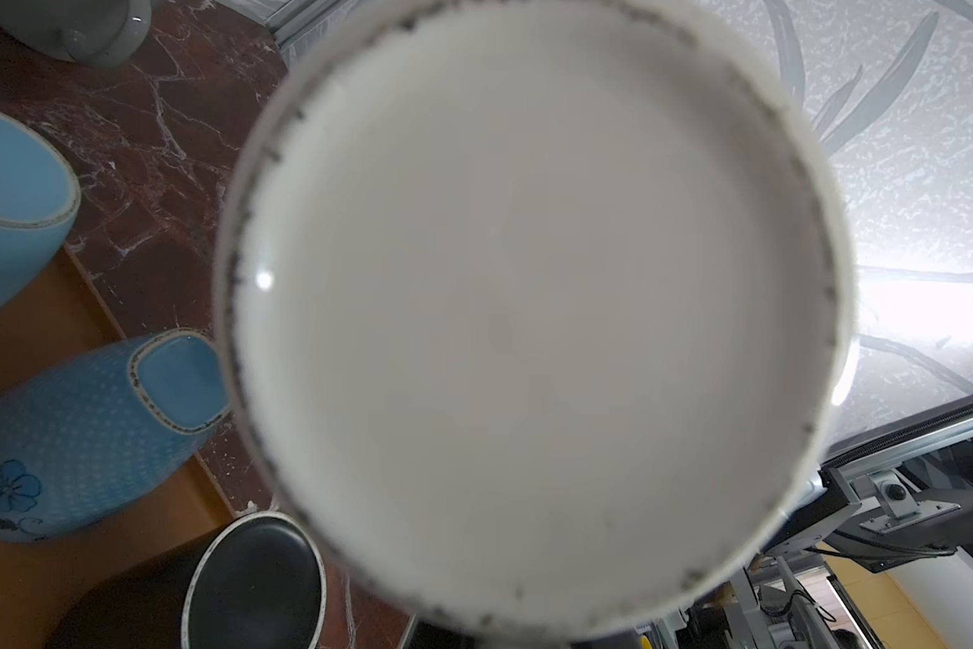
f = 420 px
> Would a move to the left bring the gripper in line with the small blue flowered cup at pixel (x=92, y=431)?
yes
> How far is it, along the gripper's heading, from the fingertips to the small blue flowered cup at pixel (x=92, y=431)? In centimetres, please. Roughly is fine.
9 cm
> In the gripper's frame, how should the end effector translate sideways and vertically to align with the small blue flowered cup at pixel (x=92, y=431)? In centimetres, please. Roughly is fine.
20 cm to the left; 5 cm down
